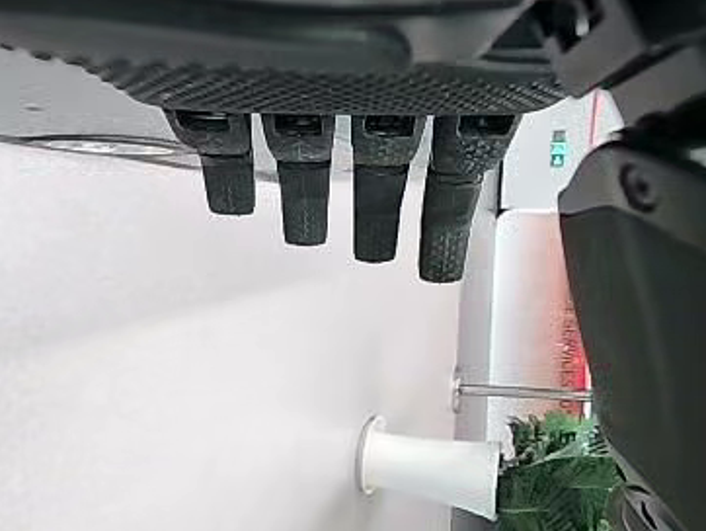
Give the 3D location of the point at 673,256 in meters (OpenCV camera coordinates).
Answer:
(0.035, -0.001, 0.066)

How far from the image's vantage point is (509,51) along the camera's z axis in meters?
0.073

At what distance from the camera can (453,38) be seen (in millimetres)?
59

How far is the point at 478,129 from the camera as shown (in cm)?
12.0

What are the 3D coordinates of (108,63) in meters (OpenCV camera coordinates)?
(-0.029, -0.024, 0.071)

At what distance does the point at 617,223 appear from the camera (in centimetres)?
7.1

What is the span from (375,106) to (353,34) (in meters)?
0.035

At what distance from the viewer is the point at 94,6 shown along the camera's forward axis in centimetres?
5.5

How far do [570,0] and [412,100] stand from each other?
34mm

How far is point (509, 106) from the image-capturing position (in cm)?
9.2

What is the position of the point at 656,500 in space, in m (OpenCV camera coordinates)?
(0.041, 0.032, 0.081)

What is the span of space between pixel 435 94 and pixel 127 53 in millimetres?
44

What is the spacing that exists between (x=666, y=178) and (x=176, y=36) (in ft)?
0.170

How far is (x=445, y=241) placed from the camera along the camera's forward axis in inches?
6.61

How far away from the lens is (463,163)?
0.460 ft

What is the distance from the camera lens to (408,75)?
8.1 cm

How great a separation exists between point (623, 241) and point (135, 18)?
5.8 centimetres
